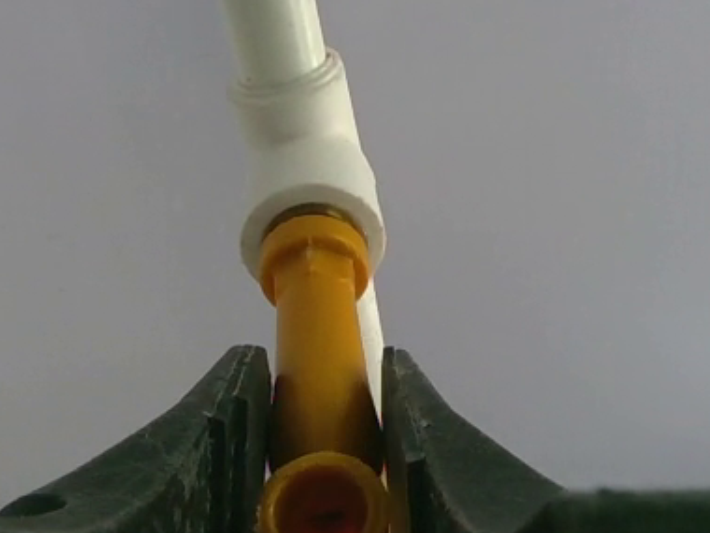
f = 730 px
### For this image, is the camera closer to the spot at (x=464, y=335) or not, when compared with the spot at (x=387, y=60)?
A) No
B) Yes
A

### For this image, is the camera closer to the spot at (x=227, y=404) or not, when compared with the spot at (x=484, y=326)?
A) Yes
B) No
A

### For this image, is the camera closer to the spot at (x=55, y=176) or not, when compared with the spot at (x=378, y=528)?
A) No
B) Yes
A

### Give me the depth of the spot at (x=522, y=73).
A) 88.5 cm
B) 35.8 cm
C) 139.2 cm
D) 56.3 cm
D

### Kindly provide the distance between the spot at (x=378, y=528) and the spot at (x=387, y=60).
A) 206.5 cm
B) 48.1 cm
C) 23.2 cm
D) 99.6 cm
B

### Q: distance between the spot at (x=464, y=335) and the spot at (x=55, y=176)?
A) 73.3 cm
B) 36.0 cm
B

